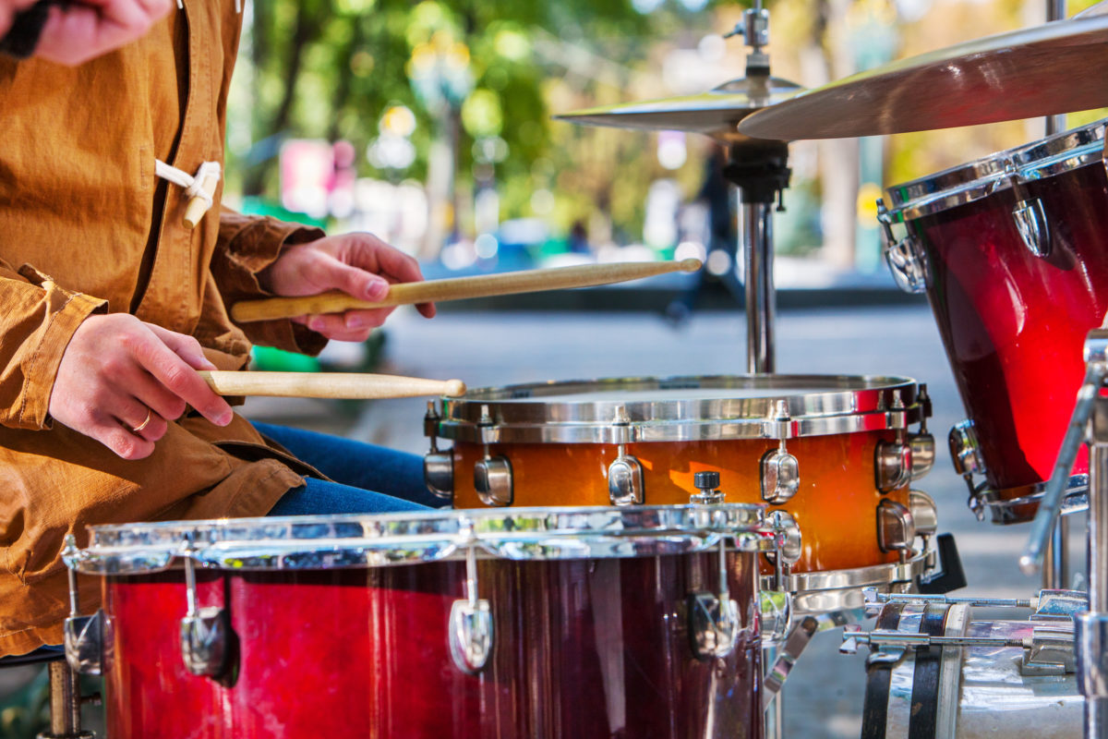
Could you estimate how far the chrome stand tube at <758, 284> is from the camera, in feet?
6.0 feet.
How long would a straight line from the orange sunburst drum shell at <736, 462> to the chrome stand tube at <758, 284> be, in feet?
1.6 feet.
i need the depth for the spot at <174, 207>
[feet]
4.3 feet.
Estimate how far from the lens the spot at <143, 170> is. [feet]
4.2 feet.
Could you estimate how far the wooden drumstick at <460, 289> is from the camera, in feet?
4.7 feet.
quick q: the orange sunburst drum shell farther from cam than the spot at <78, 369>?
Yep.
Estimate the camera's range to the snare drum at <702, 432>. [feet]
4.5 feet.
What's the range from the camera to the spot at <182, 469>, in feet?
4.1 feet.
